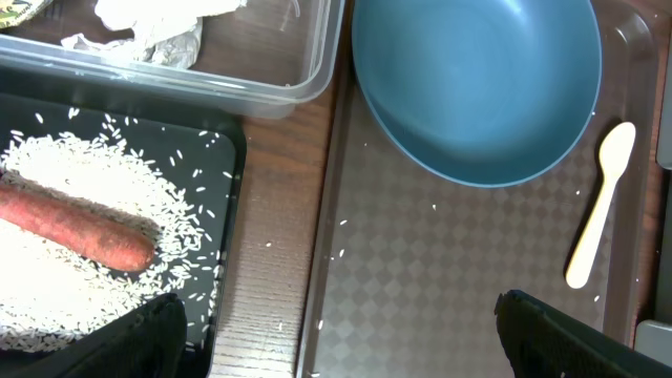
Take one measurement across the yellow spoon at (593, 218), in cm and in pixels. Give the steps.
True size ≈ 16.0 cm
Endpoints: (572, 286), (624, 123)
Apparent size = √((624 - 572)² + (286 - 123)²) = 171 px
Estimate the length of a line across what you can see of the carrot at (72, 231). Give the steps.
True size ≈ 2.5 cm
Endpoints: (66, 247), (81, 209)
Apparent size = √((81 - 66)² + (247 - 209)²) = 41 px
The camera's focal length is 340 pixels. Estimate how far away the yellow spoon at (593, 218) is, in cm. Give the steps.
Distance = focal length · true size / apparent size = 340 · 16.0 / 171 = 31.8 cm
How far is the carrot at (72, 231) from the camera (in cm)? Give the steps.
Distance = focal length · true size / apparent size = 340 · 2.5 / 41 = 20.7 cm
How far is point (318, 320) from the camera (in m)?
0.265
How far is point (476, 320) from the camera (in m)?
0.294
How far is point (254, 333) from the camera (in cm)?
25.7
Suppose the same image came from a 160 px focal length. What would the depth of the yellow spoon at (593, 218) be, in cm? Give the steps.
Distance = focal length · true size / apparent size = 160 · 16.0 / 171 = 15.0 cm
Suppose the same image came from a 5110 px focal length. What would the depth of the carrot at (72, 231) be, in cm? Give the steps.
Distance = focal length · true size / apparent size = 5110 · 2.5 / 41 = 311.6 cm
